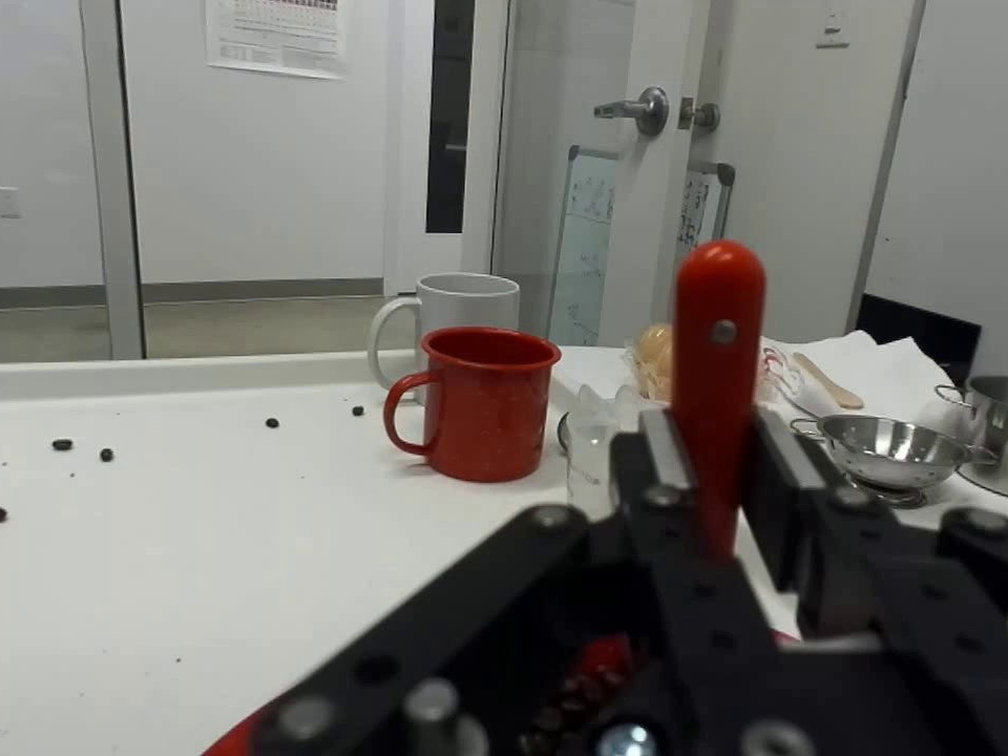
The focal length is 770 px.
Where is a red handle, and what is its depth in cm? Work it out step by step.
Location: (720, 356)
Opposite edges: (671, 392), (754, 399)
Apparent size = √((754 - 671)² + (399 - 392)²) = 83 px
Physical size ≈ 1.7 cm
Distance = focal length × physical size / apparent size = 770 × 1.7 / 83 = 15.8 cm
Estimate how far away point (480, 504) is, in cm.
45.4
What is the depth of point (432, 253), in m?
3.471
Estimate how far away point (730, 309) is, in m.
0.151
